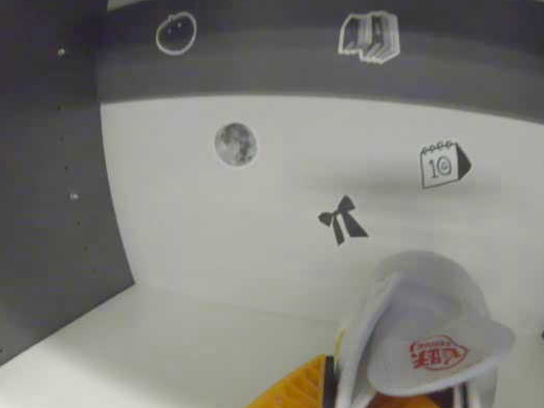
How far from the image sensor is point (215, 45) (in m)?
0.253

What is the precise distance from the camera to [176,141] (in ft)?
0.979

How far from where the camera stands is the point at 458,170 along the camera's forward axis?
0.228 m

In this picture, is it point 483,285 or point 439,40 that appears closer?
point 439,40

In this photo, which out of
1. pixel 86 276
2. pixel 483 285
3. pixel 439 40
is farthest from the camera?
pixel 86 276

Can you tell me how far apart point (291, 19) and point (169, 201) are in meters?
0.221

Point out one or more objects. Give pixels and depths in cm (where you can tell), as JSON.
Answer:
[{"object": "white shelf", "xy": [155, 366], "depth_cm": 24.5}, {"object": "white shoe", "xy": [422, 340]}]

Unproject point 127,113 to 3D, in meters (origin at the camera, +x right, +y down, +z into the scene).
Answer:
(-0.149, -0.103, 0.305)

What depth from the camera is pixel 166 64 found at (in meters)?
0.272

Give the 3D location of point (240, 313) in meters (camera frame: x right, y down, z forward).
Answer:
(-0.037, 0.132, 0.344)

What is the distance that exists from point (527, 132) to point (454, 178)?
7.6 centimetres

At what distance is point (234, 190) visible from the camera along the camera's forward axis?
299 millimetres

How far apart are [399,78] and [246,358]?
289 mm

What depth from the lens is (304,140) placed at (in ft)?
0.856

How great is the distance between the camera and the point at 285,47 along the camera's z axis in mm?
237

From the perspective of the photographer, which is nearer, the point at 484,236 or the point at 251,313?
the point at 484,236

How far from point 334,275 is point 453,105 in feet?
0.650

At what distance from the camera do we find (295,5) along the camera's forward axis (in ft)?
0.723
